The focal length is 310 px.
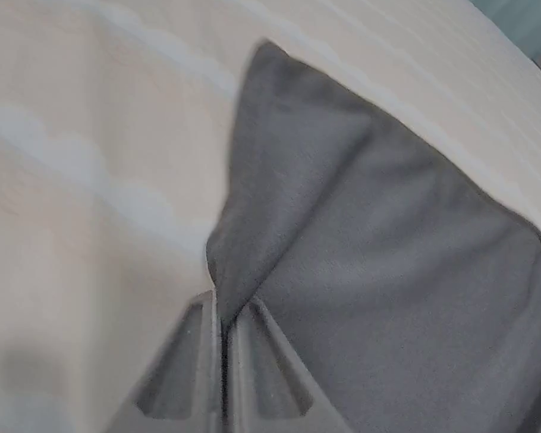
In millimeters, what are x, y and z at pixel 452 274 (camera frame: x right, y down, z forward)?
(96, 34, 158)

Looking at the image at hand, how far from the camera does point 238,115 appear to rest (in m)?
0.136

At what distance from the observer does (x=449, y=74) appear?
0.305 m

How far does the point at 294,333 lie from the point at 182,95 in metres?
0.107

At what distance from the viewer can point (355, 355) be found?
120 millimetres

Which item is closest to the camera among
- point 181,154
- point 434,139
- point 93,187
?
point 93,187

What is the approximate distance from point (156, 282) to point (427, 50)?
1.186 ft

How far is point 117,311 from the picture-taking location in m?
0.090

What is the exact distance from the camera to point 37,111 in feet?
0.297

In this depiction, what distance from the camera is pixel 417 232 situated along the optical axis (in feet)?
0.508

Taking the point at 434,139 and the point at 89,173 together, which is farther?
the point at 434,139

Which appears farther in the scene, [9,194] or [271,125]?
[271,125]

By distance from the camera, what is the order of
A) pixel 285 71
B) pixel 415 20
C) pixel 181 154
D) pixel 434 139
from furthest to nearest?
1. pixel 415 20
2. pixel 434 139
3. pixel 285 71
4. pixel 181 154

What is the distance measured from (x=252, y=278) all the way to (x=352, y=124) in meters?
0.097

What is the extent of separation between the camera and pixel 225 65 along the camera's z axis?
5.73 inches

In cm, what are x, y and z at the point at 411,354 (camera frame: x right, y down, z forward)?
(6.2, 6.2, 13.1)

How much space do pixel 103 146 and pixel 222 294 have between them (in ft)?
0.222

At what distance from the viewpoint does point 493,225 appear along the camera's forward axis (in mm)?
193

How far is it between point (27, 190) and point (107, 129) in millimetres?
38

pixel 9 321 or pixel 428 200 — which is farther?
pixel 428 200

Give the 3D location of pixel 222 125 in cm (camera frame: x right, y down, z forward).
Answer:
(-2.1, -4.0, 13.1)

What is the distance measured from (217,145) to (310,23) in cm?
14.7

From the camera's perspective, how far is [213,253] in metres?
0.108
